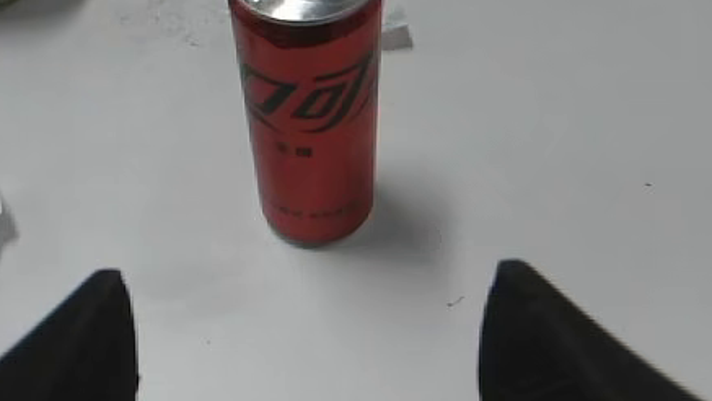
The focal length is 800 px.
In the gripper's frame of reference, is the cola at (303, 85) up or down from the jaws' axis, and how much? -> down by 20 millimeters
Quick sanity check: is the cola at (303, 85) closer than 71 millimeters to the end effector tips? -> no
